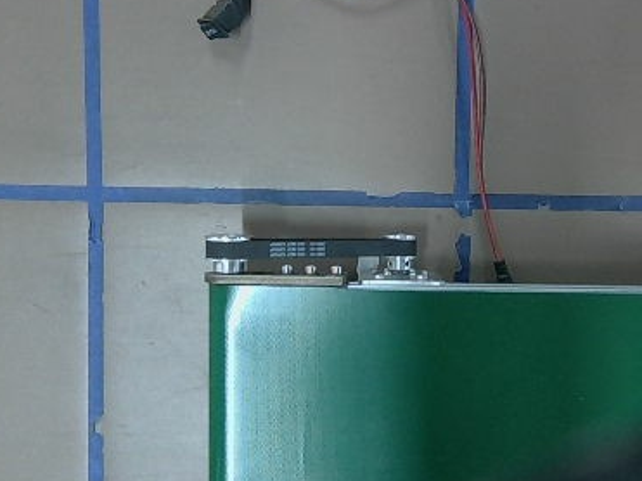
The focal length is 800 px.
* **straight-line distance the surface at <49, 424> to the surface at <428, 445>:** 10in
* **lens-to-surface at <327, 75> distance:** 20in
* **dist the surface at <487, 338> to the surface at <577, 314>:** 2in
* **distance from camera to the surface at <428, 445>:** 18in
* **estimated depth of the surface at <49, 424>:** 21in
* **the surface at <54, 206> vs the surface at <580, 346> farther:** The surface at <54, 206>
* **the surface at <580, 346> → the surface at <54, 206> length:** 13in
